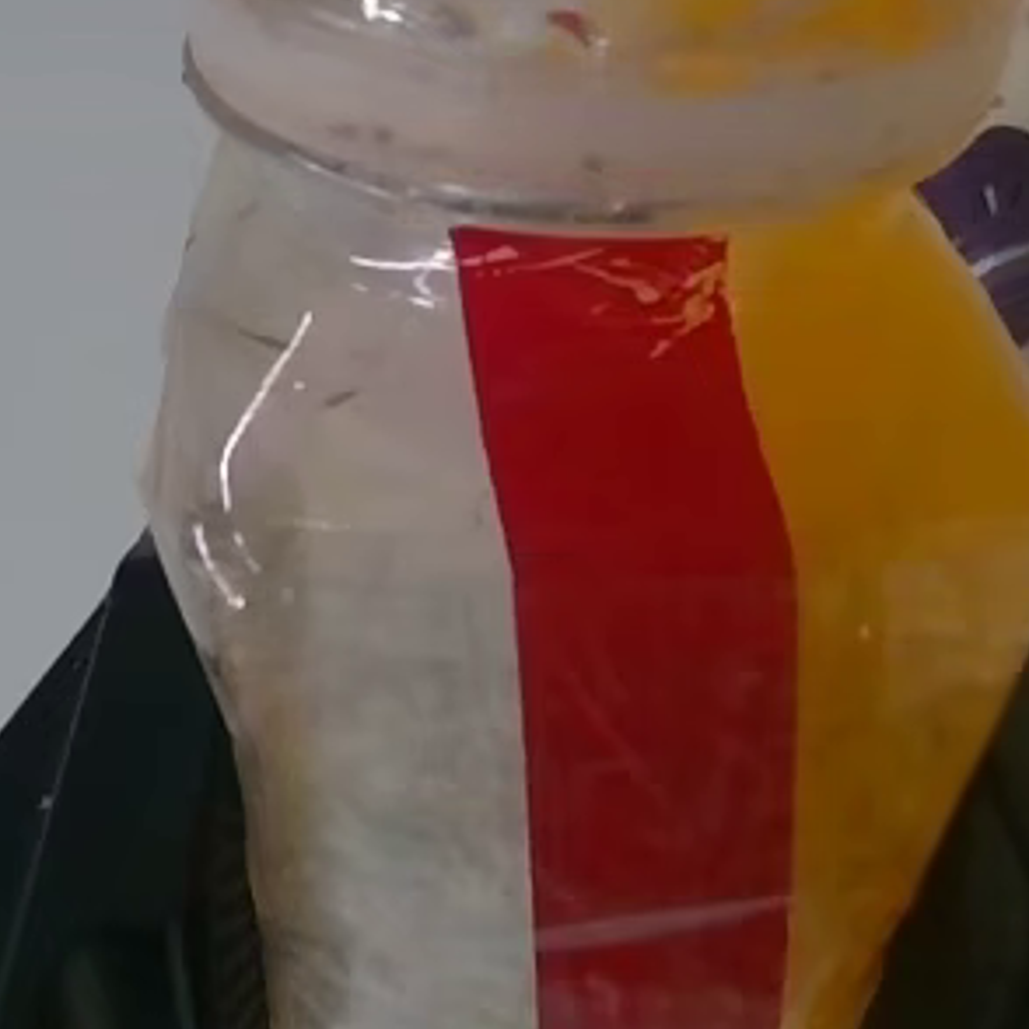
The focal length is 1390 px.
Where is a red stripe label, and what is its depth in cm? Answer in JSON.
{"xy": [698, 796], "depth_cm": 6.1}
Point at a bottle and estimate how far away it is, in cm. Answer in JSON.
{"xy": [628, 670], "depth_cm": 5.8}
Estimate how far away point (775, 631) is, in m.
0.057
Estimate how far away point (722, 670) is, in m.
0.058
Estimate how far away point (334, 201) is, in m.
0.065
